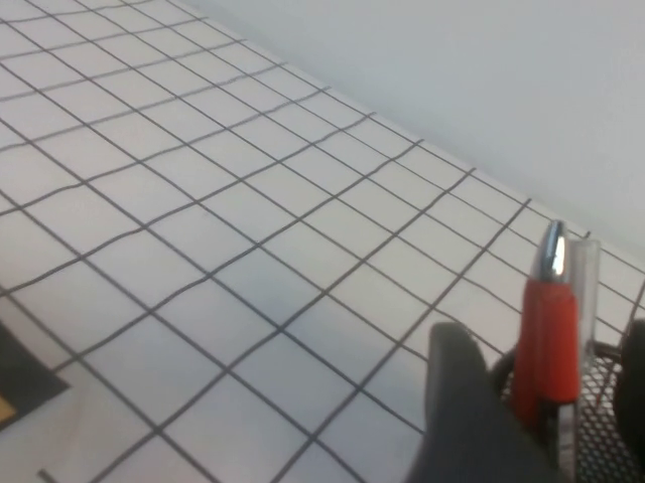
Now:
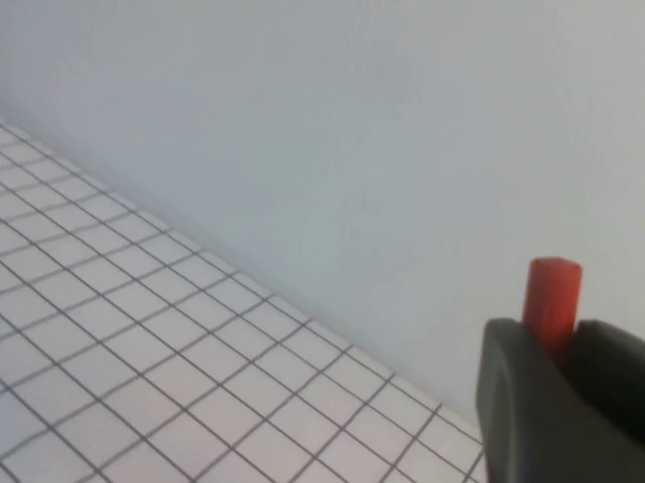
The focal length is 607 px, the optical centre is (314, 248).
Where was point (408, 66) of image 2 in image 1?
out of view
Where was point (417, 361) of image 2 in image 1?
[503, 153]
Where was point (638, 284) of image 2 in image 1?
out of view
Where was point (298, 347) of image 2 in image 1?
[363, 138]
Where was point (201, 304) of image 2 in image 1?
[247, 88]
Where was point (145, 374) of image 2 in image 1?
[192, 148]
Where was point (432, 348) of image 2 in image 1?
[525, 134]
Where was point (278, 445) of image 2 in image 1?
[352, 226]
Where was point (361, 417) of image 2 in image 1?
[441, 207]
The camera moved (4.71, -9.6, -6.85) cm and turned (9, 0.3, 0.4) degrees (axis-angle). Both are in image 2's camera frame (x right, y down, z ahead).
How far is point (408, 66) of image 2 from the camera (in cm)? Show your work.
In image 1: out of view, so can't triangulate
Depth ≈ 43.4 cm
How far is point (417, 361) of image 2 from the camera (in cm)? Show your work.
In image 1: (503, 153)
Lens distortion: small
Corrected for the turn = (503, 153) rotated by (-9, -0.3, -0.4) degrees = (497, 248)
Parallax in y = 248 - 361 = -113 px
Pixels from centre = 248 - 248 = 0 px
Depth = (focal length · move down - pixels from centre · move ahead) / parallax = (607 · (-9.6) - 0 · (-6.85)) / (-113) = (-5827.2 - 0) / (-113) = -5827.2 / (-113) = 51.6 cm
